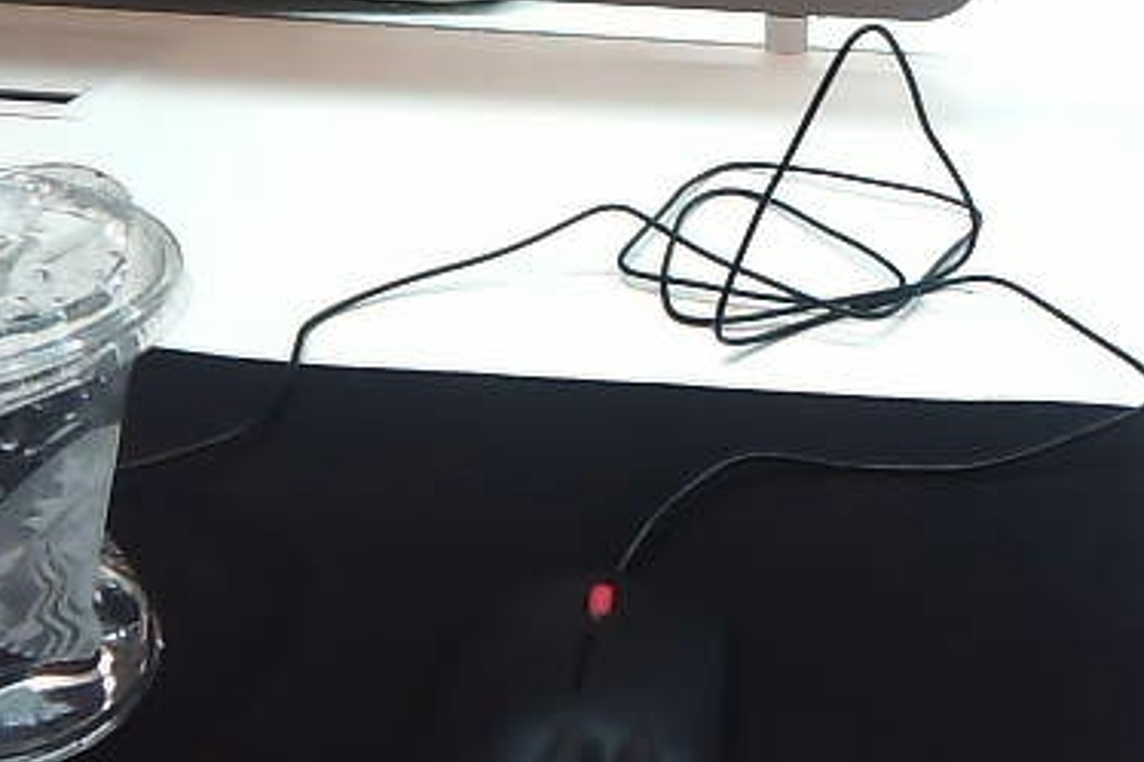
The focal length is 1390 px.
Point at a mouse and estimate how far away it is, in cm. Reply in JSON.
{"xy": [601, 659], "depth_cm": 28.9}
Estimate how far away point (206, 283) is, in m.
0.495
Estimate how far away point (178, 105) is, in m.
0.646
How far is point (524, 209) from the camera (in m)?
0.554
